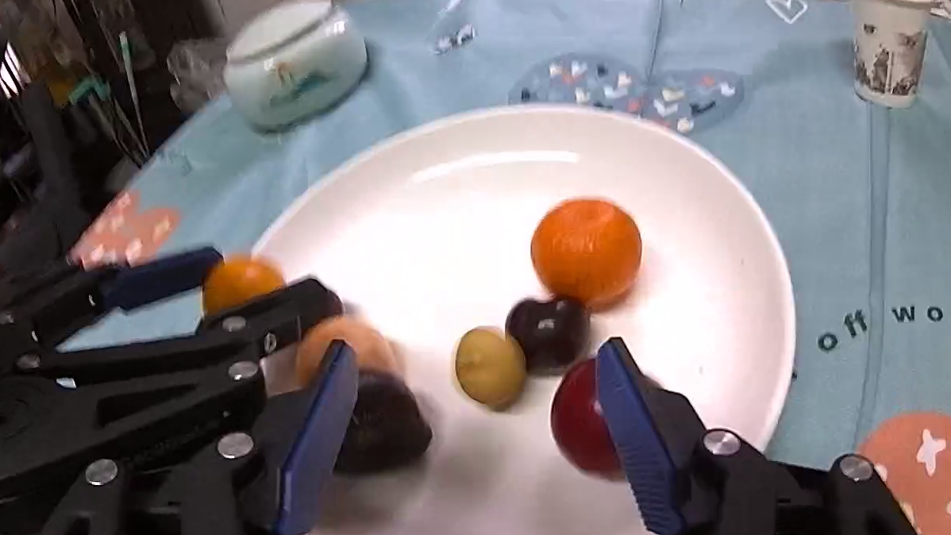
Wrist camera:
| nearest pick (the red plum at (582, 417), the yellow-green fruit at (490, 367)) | The red plum |
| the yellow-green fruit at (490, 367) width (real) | 0.03 m |
